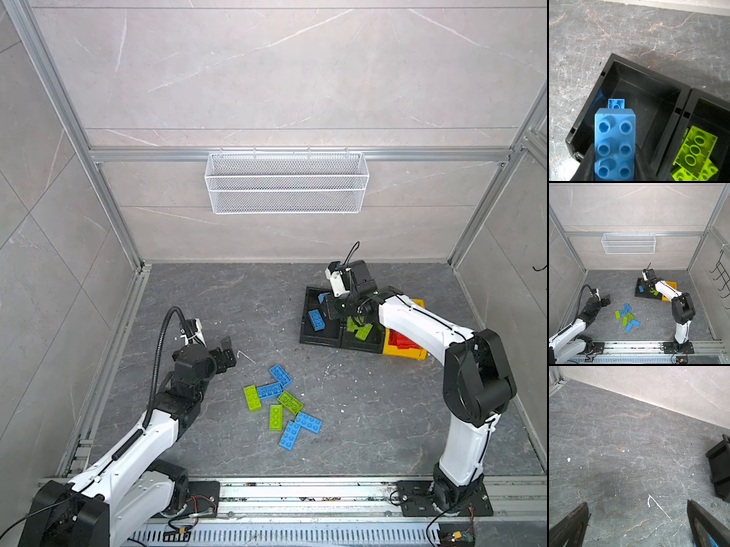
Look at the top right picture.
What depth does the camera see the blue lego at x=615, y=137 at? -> 67 millimeters.
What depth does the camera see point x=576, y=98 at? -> 211 millimeters.
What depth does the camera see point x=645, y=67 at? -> 237 millimeters.
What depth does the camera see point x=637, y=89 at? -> 222 millimeters.
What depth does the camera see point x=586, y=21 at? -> 256 millimeters.
